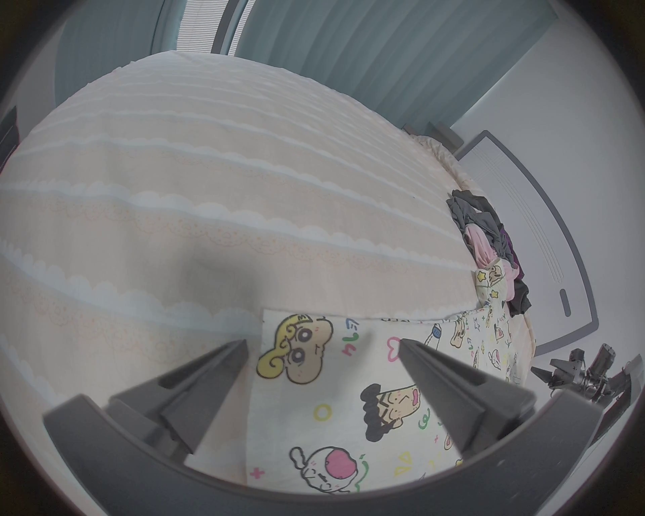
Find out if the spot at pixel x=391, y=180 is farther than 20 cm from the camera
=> yes
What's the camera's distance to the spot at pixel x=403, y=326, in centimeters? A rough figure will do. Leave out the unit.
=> 15
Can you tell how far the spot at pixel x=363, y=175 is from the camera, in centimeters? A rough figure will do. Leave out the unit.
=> 26
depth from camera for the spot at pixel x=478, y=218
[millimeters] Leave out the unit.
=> 411
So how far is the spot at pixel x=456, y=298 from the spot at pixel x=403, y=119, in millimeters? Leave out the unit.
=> 1597
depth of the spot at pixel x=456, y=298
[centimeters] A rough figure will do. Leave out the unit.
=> 23
